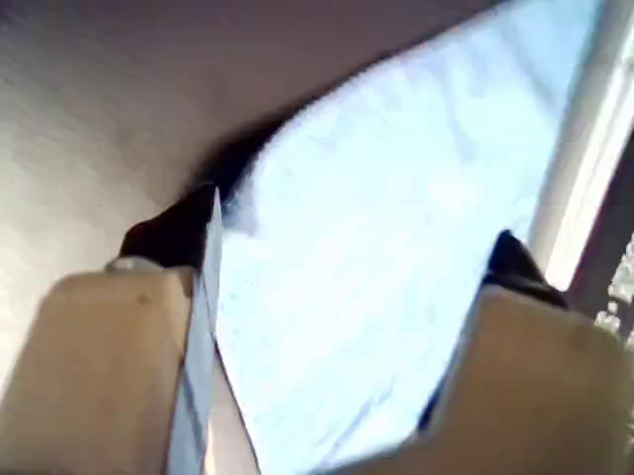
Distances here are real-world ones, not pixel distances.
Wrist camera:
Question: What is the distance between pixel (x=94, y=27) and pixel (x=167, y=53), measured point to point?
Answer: ~17 millimetres

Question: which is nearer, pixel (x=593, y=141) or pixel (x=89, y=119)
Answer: pixel (x=89, y=119)

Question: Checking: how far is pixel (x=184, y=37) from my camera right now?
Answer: ~117 millimetres

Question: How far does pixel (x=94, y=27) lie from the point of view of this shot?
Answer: ~105 millimetres

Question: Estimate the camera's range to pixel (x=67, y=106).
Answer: ~109 millimetres

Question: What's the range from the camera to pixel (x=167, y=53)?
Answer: ~116 millimetres

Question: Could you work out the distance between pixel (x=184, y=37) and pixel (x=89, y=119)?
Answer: ~28 millimetres

